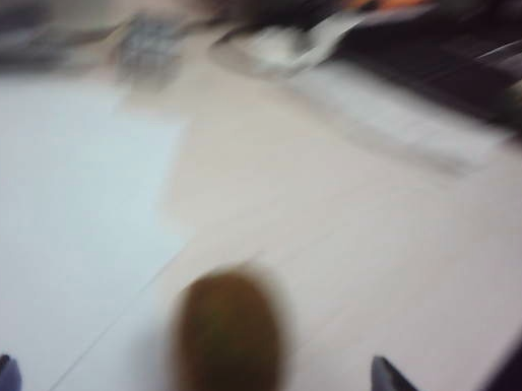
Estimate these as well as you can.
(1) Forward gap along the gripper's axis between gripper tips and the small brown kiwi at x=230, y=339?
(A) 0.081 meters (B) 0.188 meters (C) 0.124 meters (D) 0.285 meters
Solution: (A) 0.081 meters
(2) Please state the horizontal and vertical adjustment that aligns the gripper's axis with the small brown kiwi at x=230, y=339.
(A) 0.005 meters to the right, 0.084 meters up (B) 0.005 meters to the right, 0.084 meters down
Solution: (B) 0.005 meters to the right, 0.084 meters down
